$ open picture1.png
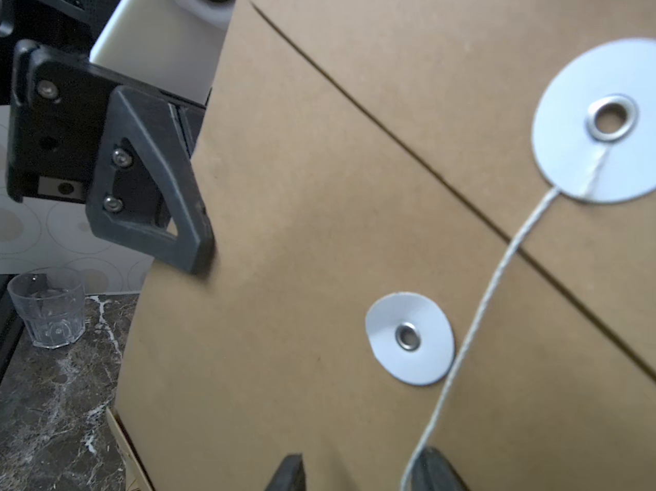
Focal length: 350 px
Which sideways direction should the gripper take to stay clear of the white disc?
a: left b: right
a: left
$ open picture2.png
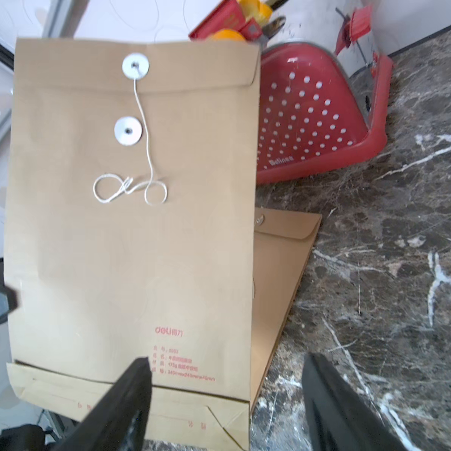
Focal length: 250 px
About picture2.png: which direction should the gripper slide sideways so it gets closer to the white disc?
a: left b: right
a: left
